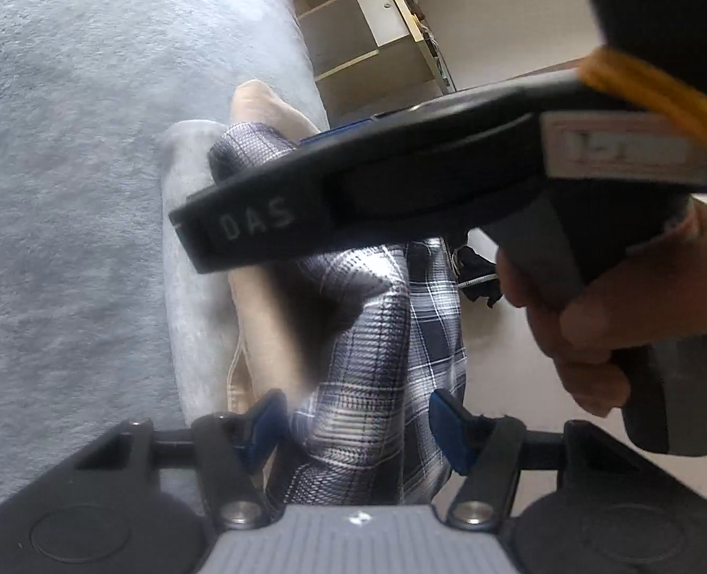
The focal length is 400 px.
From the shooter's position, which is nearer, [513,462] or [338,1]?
[513,462]

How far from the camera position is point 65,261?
127 millimetres

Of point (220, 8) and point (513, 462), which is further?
point (220, 8)

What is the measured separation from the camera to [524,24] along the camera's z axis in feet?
3.575

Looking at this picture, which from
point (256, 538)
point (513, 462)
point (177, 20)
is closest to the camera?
point (256, 538)

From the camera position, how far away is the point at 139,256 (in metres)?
0.164

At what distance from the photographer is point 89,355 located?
127 millimetres

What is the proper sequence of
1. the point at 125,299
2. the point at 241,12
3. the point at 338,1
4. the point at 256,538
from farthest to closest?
the point at 338,1, the point at 241,12, the point at 125,299, the point at 256,538

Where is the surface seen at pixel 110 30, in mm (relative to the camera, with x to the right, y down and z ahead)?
(-143, -155, 165)

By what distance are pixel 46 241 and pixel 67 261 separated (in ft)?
0.042

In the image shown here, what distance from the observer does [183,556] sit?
0.150 ft

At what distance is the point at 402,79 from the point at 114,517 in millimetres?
1192

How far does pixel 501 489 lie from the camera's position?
65 mm

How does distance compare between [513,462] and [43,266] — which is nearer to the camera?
[513,462]

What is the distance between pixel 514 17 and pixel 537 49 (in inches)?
6.20

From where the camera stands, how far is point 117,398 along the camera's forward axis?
135 mm

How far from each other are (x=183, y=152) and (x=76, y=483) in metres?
0.179

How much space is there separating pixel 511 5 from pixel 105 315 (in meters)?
1.570

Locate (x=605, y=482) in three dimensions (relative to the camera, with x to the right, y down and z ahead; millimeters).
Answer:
(50, 38, 59)

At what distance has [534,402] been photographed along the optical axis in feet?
4.139

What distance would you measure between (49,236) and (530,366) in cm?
138.2

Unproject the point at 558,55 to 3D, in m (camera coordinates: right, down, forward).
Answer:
(0.702, -0.815, 1.067)

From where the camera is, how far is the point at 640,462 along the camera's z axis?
6.4 centimetres
